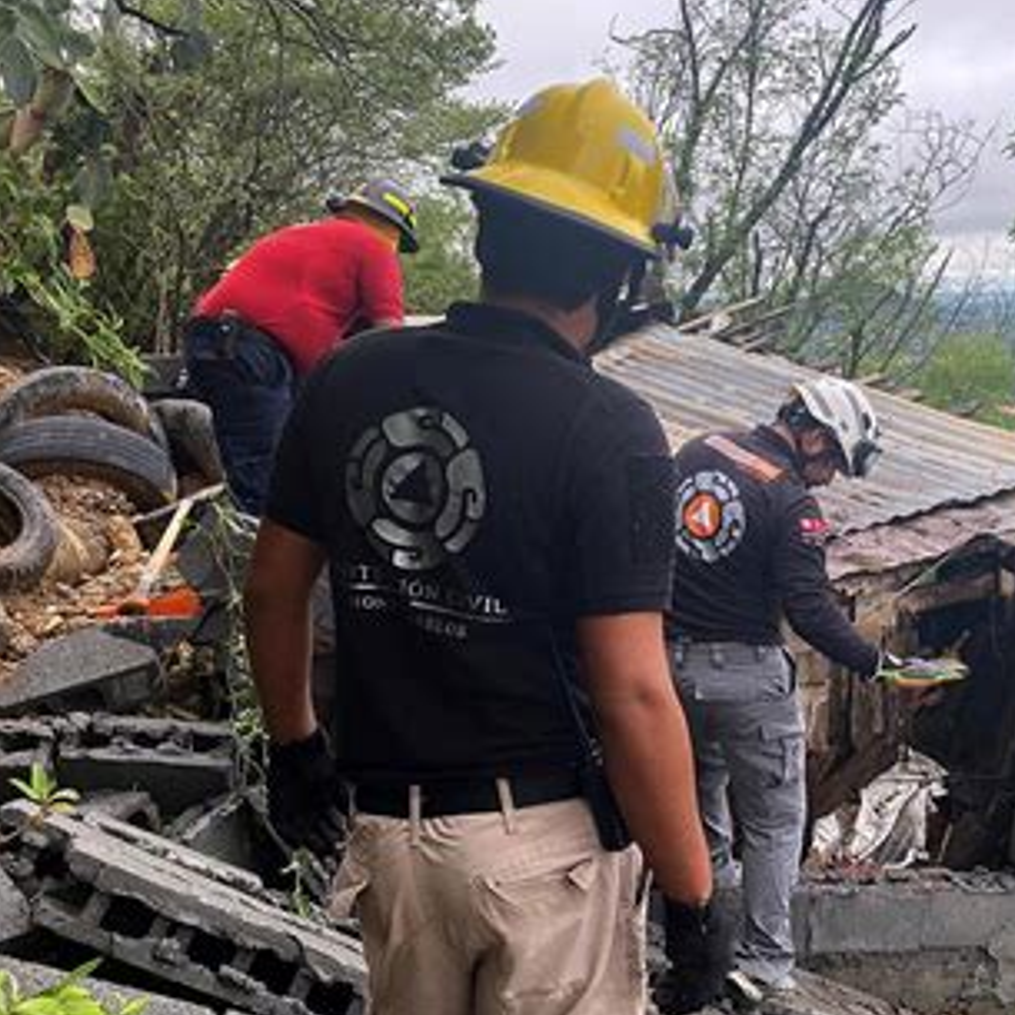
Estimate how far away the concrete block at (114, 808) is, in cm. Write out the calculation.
Opposite edges: (79, 802), (161, 823)
Real size ≈ 27.1 cm
Size in the image = √((161 - 79)² + (823 - 802)²) = 85 px
Focal length ≈ 1140 px
Distance from the camera = focal length × real size / size in the image = 1140 × 27.1 / 85 = 363.5 cm
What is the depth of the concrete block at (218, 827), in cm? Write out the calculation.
Opposite edges: (172, 834), (250, 834)
Real size ≈ 26.7 cm
Size in the image = 250 - 172 = 78 px
Distance from the camera = focal length × real size / size in the image = 1140 × 26.7 / 78 = 390.2 cm
